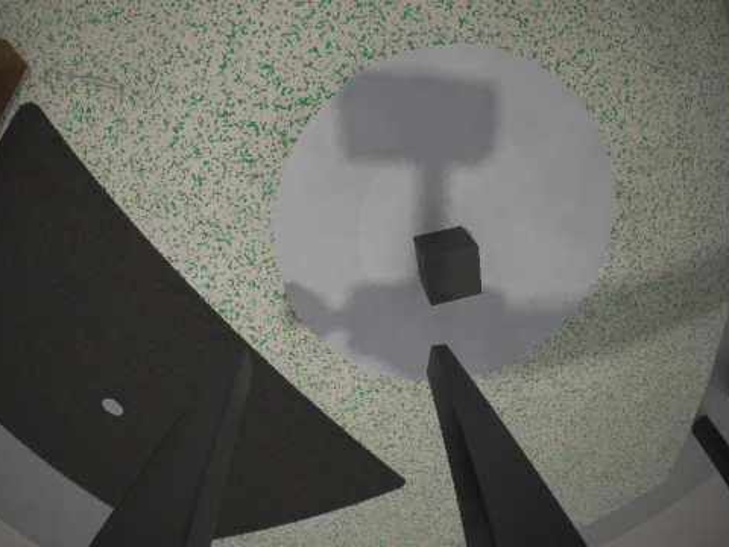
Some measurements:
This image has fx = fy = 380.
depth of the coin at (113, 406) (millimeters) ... 267
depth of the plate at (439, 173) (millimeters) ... 198
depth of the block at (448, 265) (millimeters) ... 191
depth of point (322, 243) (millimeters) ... 204
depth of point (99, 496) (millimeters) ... 354
